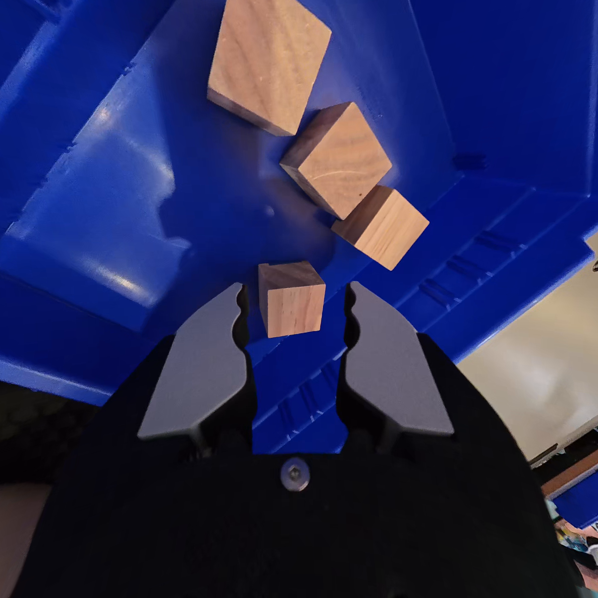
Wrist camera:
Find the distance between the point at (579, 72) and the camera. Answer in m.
Relative to the camera, the point at (579, 72) sits at a depth of 0.106 m.
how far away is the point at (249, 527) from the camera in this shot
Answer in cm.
The point at (249, 527) is at a depth of 4.3 cm.
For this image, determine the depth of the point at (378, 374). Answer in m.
The depth of the point at (378, 374) is 0.076 m.
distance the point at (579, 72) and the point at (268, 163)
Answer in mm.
Between the point at (579, 72) and the point at (268, 163), the distance is 145 mm.
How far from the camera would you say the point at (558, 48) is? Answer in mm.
The point at (558, 48) sits 105 mm from the camera.
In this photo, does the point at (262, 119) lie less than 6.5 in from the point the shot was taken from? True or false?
True
